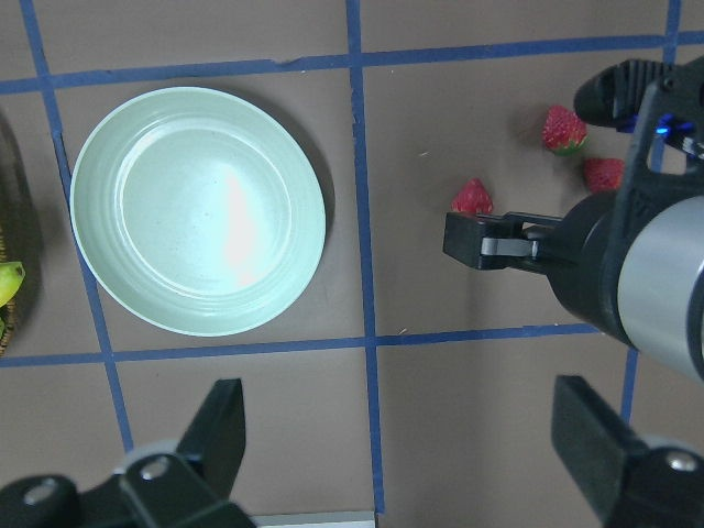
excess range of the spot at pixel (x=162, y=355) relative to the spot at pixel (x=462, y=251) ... 17 centimeters.
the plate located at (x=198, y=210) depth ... 42 centimeters.
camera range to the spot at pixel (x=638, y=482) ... 10 centimeters.
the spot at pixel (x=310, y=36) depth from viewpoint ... 38 centimeters.
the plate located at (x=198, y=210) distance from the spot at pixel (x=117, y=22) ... 15 centimeters.
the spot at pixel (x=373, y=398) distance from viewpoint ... 48 centimeters.
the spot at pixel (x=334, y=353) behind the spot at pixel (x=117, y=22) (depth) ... 9 centimeters.
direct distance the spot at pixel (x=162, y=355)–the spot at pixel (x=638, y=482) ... 44 centimeters.
